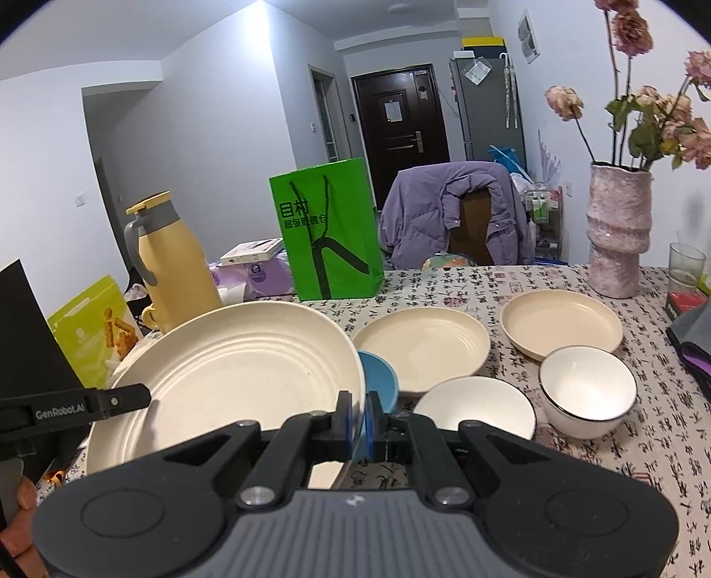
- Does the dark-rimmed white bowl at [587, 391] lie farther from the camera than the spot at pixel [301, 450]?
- Yes
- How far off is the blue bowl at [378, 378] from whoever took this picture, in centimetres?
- 35.9 centimetres
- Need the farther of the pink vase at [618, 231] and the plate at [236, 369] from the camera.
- The pink vase
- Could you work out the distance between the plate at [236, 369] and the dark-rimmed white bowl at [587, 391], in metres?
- 0.359 metres
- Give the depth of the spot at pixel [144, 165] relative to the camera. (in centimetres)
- 293.9 centimetres
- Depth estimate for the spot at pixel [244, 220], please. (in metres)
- 3.007 metres
